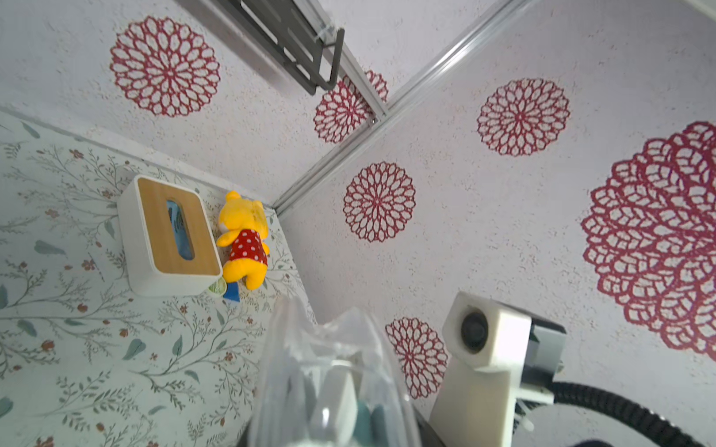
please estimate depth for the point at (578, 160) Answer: Looking through the camera, the point at (578, 160) is about 64.3 centimeters away.
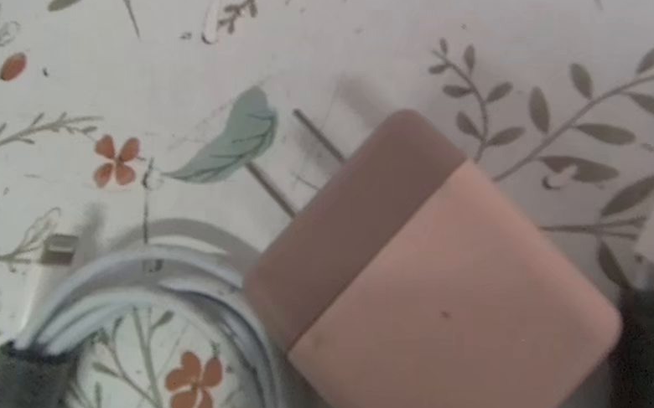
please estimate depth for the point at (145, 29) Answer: Looking through the camera, the point at (145, 29) is about 13.3 centimeters away.
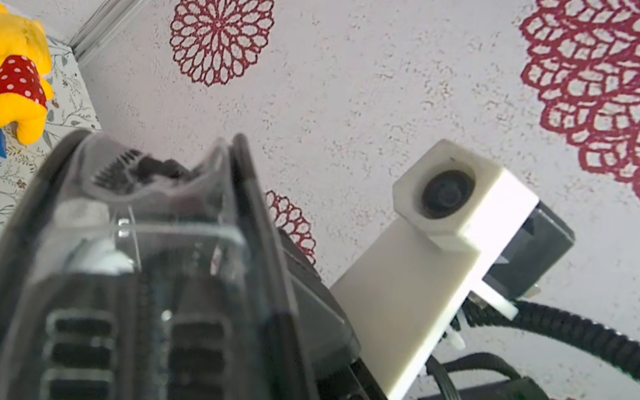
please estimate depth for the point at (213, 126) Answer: Looking through the camera, the point at (213, 126) is about 76.4 centimeters away.
